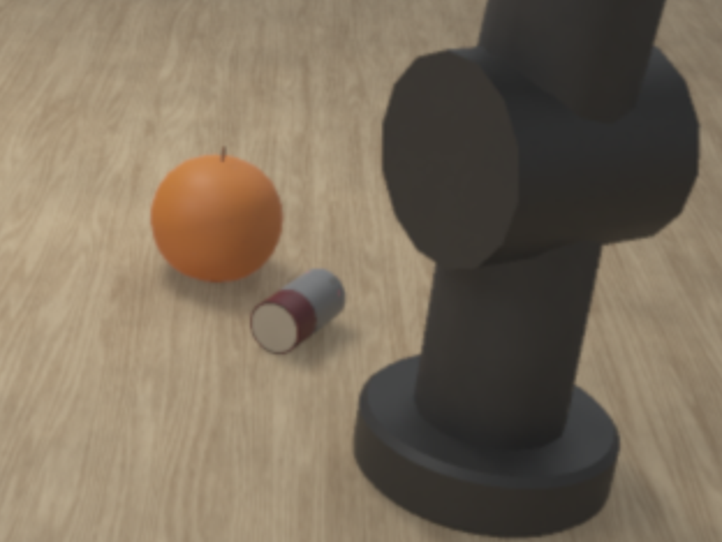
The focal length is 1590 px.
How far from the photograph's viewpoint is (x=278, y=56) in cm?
146.6

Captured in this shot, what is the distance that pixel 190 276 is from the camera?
99.2 cm

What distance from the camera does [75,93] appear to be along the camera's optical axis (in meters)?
1.30

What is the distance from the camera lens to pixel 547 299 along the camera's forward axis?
2.506ft

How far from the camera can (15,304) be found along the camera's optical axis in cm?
94.3

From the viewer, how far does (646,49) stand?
72.4 cm

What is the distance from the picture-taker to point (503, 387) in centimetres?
78.2

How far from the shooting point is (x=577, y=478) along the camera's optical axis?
786mm

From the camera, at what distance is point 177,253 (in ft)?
3.20

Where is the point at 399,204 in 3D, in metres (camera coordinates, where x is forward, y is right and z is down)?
(0.776, 0.018, -0.032)
